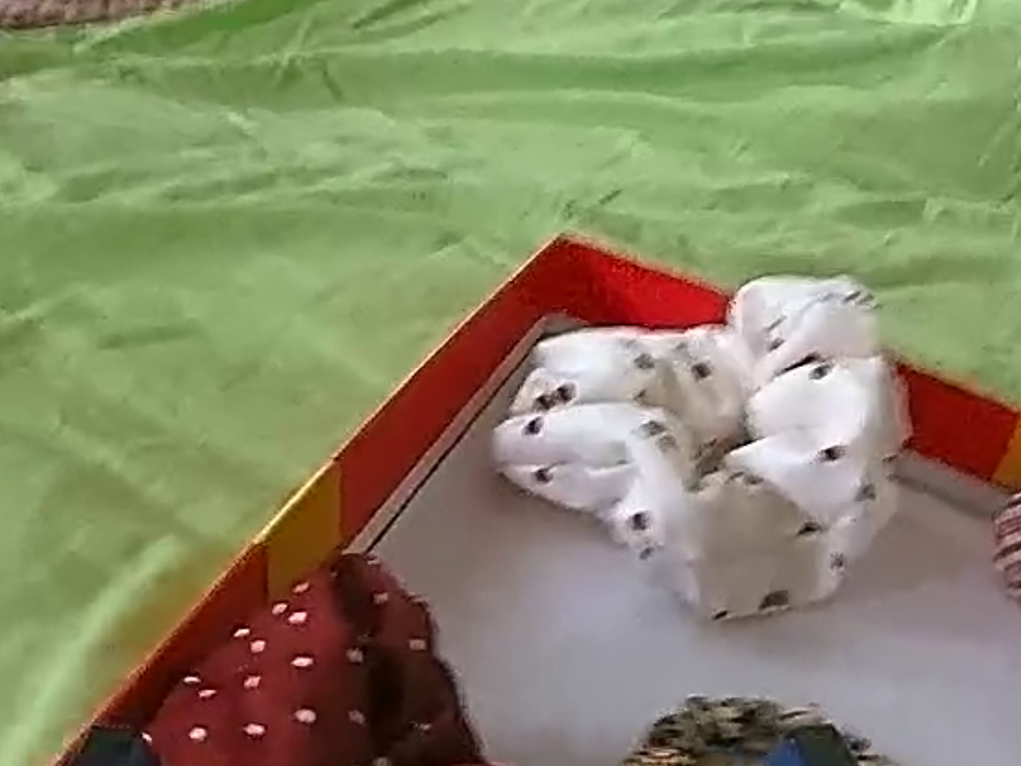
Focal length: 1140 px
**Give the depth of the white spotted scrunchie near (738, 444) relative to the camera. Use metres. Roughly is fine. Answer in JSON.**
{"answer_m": 0.23}

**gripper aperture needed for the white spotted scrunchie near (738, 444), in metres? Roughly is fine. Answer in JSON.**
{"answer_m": 0.07}

